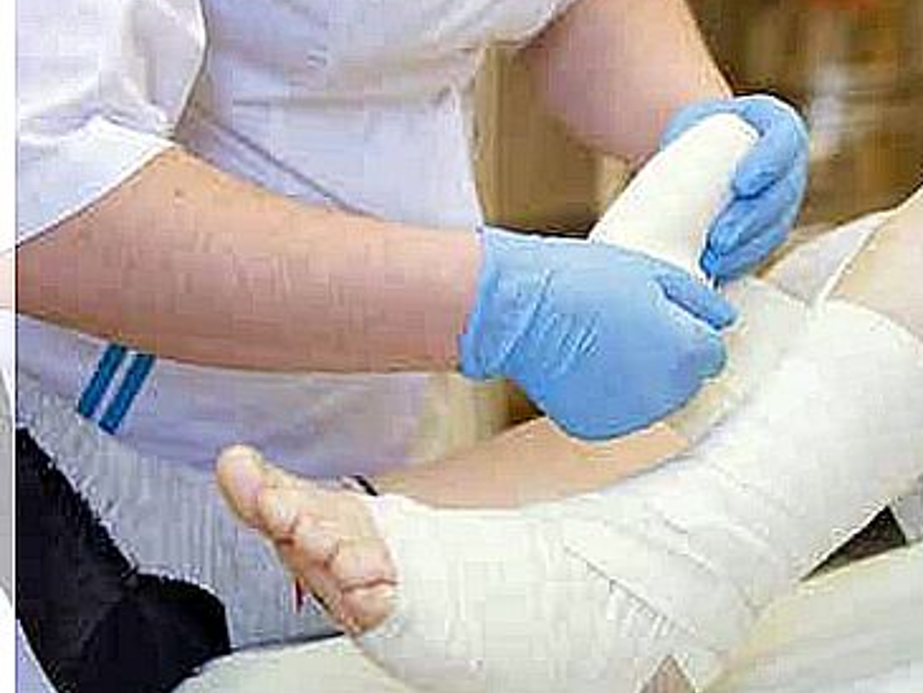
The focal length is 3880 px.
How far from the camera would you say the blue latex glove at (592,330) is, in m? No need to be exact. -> About 1.89 meters
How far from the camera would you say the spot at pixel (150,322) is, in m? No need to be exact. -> About 1.87 meters
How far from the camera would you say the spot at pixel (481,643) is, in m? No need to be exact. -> About 1.77 meters
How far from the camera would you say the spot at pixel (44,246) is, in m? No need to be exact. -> About 1.84 meters
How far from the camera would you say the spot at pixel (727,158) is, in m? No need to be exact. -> About 2.09 meters
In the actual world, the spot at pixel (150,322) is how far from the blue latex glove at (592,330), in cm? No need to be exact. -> About 21 centimeters
